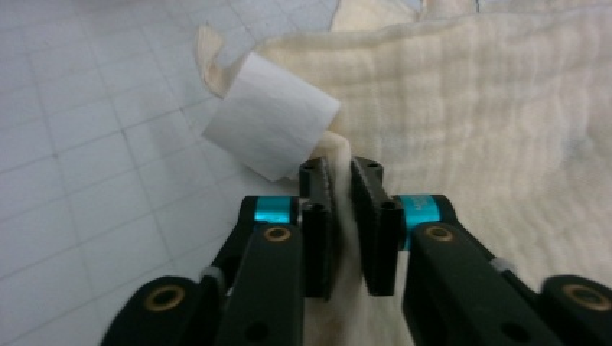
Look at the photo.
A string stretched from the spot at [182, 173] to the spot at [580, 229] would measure 156 mm.
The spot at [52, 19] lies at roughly 150 mm from the camera.
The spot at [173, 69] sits 142 mm from the camera.
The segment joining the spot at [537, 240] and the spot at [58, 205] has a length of 164 mm.
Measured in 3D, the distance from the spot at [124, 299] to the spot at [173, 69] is 97 mm.
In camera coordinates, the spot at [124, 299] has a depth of 95 mm.
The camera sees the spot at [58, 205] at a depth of 107 mm.
